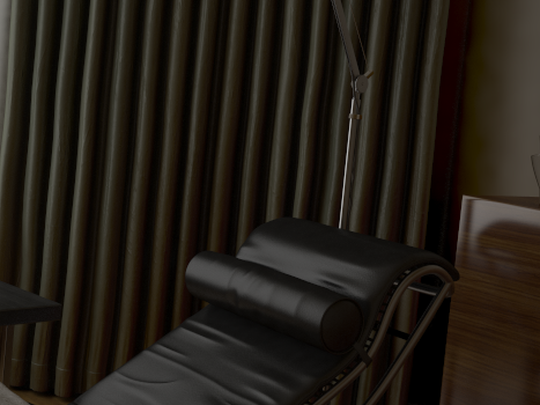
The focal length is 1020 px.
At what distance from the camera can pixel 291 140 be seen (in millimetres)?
3475

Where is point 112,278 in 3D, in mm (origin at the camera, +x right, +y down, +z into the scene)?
(-544, 261, 3519)

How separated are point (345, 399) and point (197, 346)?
39.9 inches

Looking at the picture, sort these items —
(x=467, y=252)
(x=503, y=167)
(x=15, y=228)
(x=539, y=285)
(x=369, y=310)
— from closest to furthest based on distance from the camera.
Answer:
(x=369, y=310) < (x=539, y=285) < (x=467, y=252) < (x=503, y=167) < (x=15, y=228)

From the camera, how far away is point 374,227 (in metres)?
3.45

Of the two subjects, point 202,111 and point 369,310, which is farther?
point 202,111

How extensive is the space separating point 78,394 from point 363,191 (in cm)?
126

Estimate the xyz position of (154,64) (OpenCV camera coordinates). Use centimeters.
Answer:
(-39, -47, 344)

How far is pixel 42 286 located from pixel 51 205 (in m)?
0.29

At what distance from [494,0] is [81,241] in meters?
1.61

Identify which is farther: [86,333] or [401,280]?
[86,333]

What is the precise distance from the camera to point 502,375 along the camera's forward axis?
283cm

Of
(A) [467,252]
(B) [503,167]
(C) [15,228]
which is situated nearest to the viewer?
(A) [467,252]

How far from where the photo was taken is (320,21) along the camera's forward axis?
3.37 meters

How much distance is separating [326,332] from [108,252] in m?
1.41

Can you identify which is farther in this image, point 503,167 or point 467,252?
point 503,167

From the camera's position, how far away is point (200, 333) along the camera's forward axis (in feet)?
8.55

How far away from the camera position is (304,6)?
3419 millimetres

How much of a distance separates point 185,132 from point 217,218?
321 mm

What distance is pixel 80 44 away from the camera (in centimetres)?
350

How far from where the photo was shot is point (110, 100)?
349cm

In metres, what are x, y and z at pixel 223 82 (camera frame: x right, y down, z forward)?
(-0.16, -0.41, 3.48)

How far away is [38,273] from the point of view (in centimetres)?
362
